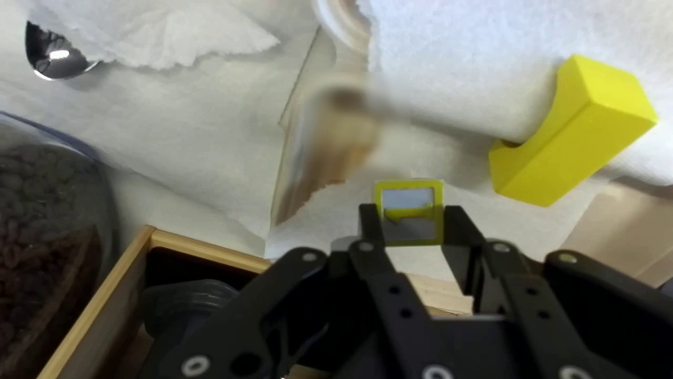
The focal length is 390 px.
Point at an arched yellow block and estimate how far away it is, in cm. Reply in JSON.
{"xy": [571, 139], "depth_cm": 15.0}
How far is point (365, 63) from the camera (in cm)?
15.4
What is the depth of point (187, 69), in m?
0.198
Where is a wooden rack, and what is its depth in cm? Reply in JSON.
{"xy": [207, 252], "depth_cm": 27.6}
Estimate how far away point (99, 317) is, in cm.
22.0
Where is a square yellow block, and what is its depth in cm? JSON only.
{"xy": [409, 213], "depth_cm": 17.1}
